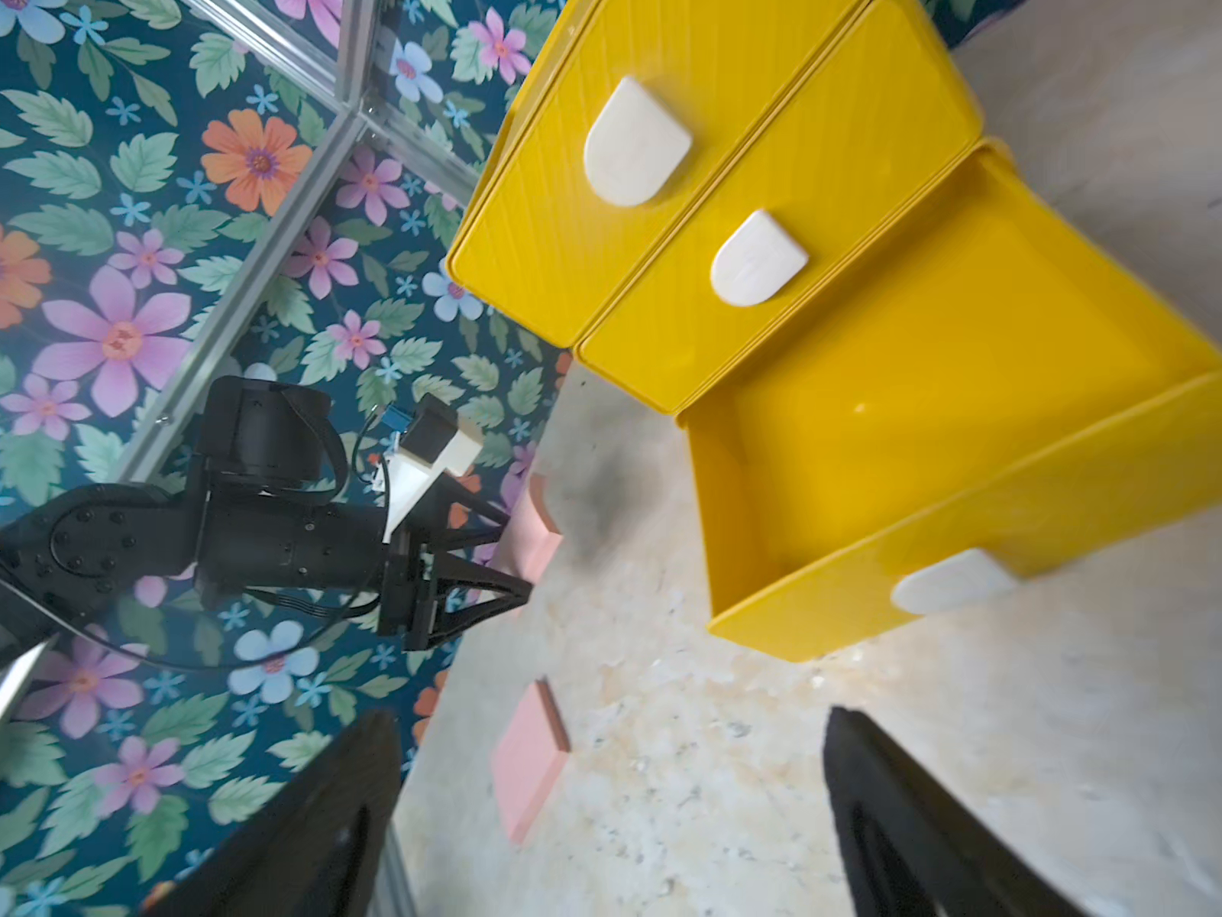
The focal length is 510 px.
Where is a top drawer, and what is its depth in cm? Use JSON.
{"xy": [554, 253], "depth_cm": 23.5}
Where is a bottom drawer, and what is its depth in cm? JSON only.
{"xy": [992, 403], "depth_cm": 23.4}
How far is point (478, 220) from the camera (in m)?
0.224
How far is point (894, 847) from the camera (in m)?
0.075
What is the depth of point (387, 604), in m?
0.336
